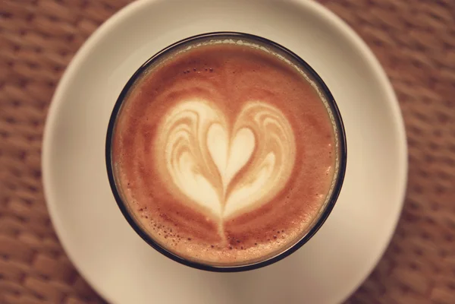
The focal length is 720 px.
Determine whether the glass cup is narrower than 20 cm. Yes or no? Yes
